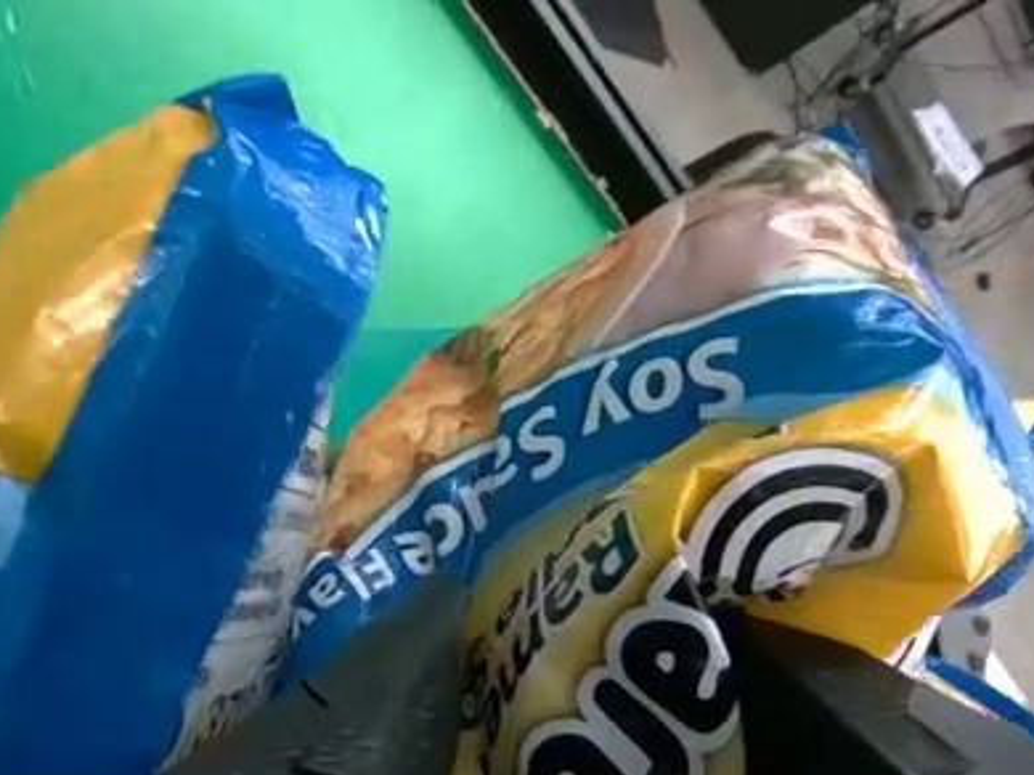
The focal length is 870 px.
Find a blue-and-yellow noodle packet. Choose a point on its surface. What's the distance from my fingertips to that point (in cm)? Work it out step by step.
Where the fingertips would meet: at (599, 625), depth ~ 10.9 cm
Blue-and-yellow noodle packet: at (717, 428), depth ~ 9.3 cm
Ahead = object depth - fingertip depth = 9.3 - 10.9 = -1.6 cm
Right of the fingertips ~ 1.1 cm
Down from the fingertips ~ -2.4 cm
Total distance = sqrt(ahead**2 + right**2 + down**2) = sqrt((-1.6)**2 + 1.1**2 + (-2.4)**2) = 3.1 cm
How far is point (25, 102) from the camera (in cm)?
17.6
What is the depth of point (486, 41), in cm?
27.8
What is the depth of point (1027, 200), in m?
3.46
